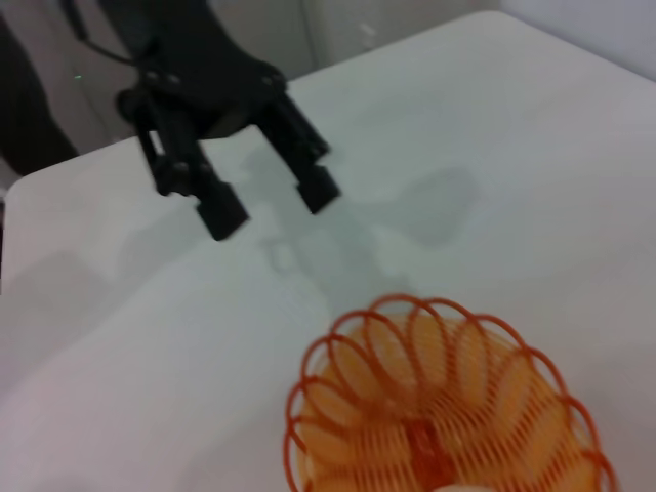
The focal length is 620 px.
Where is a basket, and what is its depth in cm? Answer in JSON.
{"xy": [417, 399], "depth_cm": 34.3}
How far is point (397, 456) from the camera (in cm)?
31.7
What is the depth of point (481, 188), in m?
0.51
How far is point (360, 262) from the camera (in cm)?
46.8
